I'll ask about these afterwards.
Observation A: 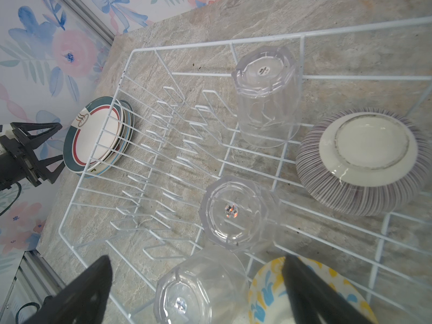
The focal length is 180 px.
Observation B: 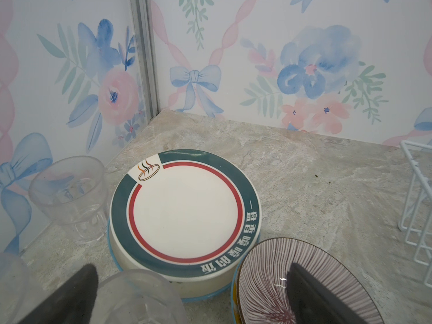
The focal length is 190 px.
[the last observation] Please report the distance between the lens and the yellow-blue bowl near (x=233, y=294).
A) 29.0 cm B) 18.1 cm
B) 18.1 cm

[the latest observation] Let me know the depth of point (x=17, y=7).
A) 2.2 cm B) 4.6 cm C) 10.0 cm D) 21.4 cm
D) 21.4 cm

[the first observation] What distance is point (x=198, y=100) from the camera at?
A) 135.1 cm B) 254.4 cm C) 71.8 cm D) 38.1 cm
D) 38.1 cm

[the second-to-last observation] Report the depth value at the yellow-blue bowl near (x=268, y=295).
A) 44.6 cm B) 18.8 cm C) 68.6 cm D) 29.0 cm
B) 18.8 cm

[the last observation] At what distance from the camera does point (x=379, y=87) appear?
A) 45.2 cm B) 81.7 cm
A) 45.2 cm

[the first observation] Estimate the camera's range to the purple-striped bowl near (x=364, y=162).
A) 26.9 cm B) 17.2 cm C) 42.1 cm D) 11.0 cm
B) 17.2 cm

